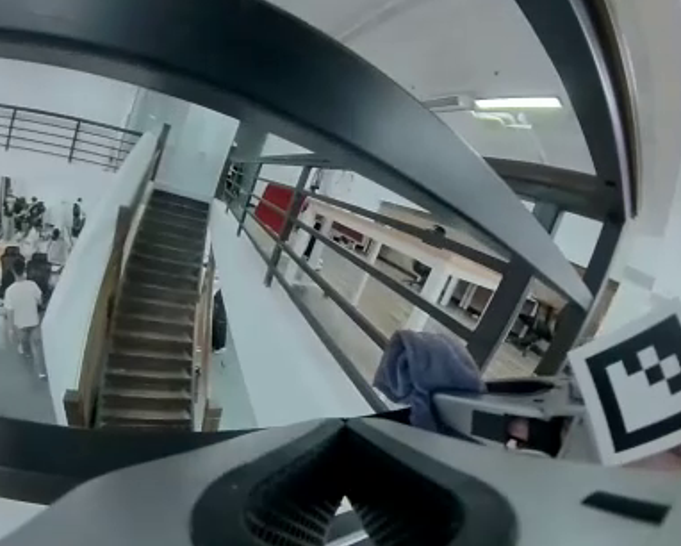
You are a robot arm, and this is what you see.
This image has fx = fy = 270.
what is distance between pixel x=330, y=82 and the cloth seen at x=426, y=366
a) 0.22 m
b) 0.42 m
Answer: a)
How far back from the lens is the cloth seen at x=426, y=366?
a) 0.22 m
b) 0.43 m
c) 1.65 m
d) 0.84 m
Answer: a)
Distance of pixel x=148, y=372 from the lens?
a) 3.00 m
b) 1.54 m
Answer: a)
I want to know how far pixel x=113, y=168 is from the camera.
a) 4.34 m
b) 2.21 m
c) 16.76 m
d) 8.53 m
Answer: a)
